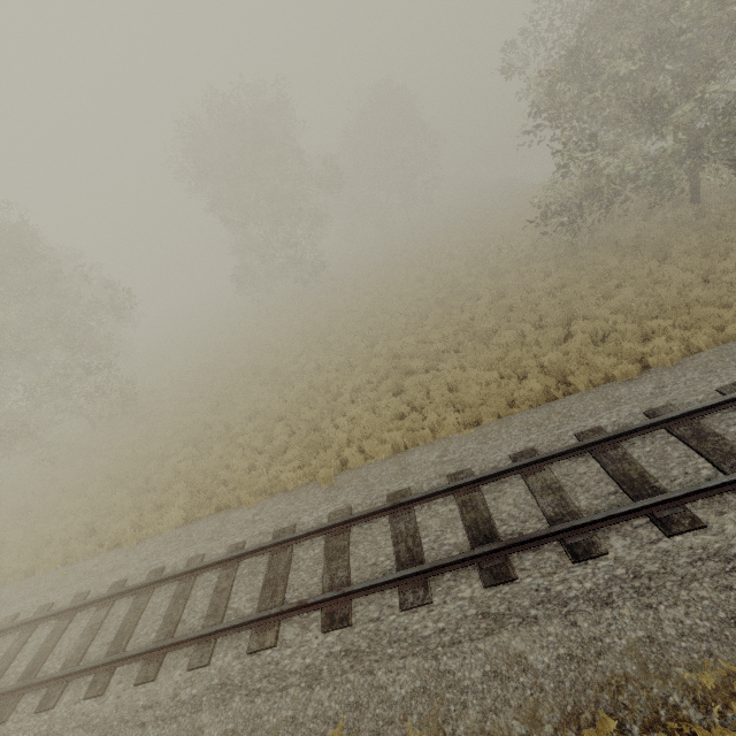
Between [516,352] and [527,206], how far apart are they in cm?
2397

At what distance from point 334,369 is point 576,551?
11747mm

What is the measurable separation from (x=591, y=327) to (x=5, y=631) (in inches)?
687

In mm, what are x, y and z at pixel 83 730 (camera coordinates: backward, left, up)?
(-6289, 4864, -6201)

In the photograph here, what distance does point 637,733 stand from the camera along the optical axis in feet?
13.8

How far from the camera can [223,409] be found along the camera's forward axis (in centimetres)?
1733

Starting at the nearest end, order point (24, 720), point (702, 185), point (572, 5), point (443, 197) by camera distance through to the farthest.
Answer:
point (24, 720) → point (572, 5) → point (702, 185) → point (443, 197)

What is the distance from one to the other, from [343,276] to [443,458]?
86.8 ft

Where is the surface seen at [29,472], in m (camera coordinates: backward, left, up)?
(-19.45, 17.90, -5.50)

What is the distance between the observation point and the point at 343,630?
6.02m

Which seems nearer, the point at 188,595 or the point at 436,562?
the point at 436,562

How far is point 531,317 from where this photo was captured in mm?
13500

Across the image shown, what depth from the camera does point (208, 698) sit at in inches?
235

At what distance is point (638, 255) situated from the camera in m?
14.5

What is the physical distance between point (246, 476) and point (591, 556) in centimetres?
895

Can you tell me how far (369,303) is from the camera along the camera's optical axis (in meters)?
22.8

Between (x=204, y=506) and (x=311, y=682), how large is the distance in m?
6.80

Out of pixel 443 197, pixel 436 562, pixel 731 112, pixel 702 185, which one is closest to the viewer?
pixel 436 562

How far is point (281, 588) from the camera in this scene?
7082 mm

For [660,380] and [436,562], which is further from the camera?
[660,380]
